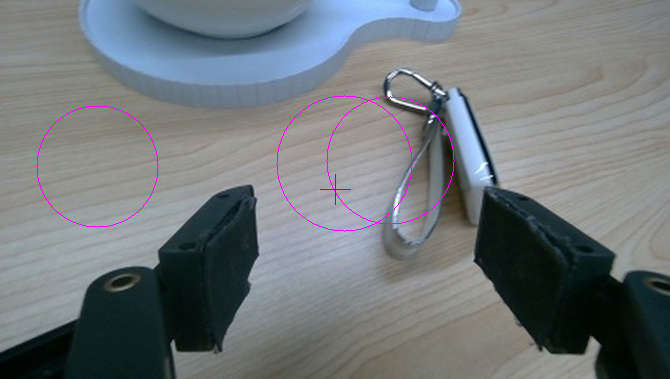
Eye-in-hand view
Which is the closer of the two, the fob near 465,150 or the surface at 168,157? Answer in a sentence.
Looking at the fob near 465,150 and the surface at 168,157, the camera sits closer to the fob near 465,150.
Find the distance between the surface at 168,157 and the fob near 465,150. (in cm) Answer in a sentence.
A string stretched from the surface at 168,157 to the fob near 465,150 would measure 13.7 cm.
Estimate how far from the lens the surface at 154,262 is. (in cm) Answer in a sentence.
The camera is separated from the surface at 154,262 by 13.6 cm.
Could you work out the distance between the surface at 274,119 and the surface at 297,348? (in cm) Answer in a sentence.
The distance separating the surface at 274,119 and the surface at 297,348 is roughly 11.8 cm.
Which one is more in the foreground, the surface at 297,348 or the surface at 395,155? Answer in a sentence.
Out of the surface at 297,348 and the surface at 395,155, closest to the camera is the surface at 297,348.
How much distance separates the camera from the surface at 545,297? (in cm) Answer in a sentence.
Relative to the camera, the surface at 545,297 sits at a depth of 7.2 cm.
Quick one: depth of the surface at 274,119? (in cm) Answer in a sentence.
Relative to the camera, the surface at 274,119 sits at a depth of 19.0 cm.
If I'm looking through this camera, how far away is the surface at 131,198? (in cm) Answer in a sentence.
The surface at 131,198 appears at a camera distance of 15.1 cm.
